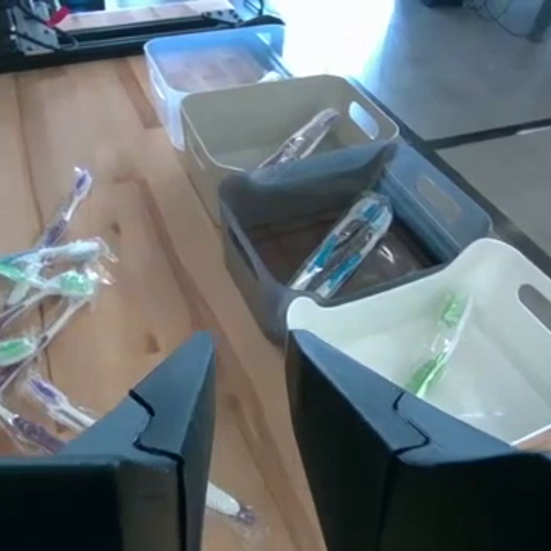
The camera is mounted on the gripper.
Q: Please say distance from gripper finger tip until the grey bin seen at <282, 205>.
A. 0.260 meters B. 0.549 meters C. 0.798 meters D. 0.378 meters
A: D.
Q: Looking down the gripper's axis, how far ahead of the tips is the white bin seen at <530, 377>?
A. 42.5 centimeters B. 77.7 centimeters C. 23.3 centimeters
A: C.
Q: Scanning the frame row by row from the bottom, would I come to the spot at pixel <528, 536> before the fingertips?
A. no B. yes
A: B.
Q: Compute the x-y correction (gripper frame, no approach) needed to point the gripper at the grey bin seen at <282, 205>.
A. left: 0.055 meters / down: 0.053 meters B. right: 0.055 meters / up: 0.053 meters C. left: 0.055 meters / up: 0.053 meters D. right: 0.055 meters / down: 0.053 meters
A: D.
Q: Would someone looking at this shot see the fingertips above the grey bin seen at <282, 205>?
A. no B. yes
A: A.
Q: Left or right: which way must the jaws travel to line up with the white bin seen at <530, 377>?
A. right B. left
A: A.
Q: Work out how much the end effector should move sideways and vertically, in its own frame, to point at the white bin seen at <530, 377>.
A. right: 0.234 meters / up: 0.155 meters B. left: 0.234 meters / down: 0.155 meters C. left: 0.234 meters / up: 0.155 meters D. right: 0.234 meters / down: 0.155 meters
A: D.
